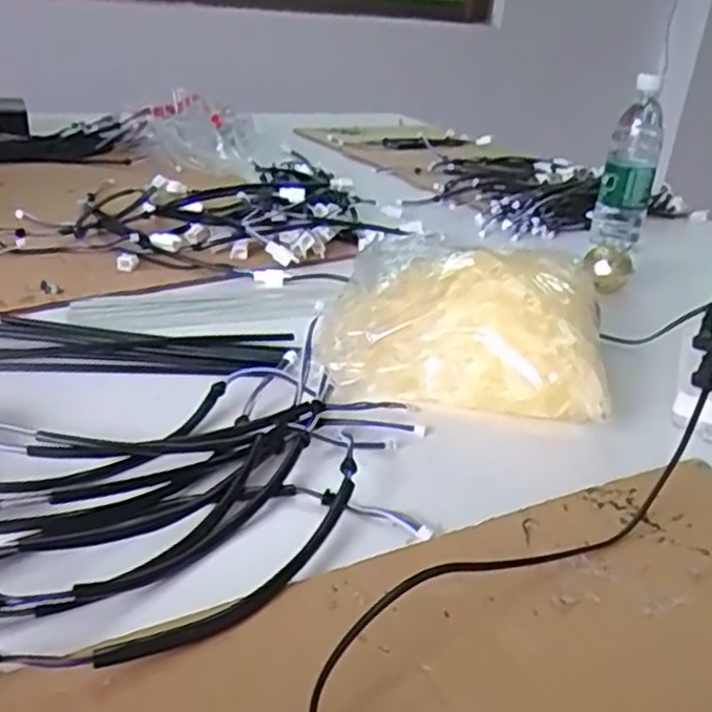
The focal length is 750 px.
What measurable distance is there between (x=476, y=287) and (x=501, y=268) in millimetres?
29

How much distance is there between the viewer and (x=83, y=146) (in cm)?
127.2

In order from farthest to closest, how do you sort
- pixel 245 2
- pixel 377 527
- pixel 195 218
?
pixel 245 2 → pixel 195 218 → pixel 377 527

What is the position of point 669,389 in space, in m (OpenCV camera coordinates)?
(0.268, 0.028, 0.645)

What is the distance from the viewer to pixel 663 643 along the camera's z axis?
1.299ft

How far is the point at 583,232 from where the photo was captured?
110.3cm

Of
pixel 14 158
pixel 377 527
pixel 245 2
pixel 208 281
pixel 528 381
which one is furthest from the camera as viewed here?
pixel 245 2

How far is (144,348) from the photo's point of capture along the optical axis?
639mm

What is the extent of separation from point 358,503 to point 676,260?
78.9 cm

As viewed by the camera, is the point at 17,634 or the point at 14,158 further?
the point at 14,158

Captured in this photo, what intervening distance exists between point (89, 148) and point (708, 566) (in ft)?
3.75

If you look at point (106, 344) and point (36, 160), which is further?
point (36, 160)

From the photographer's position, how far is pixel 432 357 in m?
0.61

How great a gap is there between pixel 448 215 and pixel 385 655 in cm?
86.2

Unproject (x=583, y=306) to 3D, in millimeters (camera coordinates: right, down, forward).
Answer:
(195, -43, 646)

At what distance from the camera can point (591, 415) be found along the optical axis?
23.21 inches

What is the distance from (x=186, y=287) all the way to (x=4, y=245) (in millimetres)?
215

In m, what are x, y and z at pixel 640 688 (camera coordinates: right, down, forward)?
(0.139, 0.162, 0.368)

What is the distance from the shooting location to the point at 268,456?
522 mm

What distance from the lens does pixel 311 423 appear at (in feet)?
1.79

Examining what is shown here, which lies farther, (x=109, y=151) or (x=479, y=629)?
(x=109, y=151)

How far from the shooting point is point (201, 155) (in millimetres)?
1243

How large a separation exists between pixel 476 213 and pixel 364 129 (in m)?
0.72
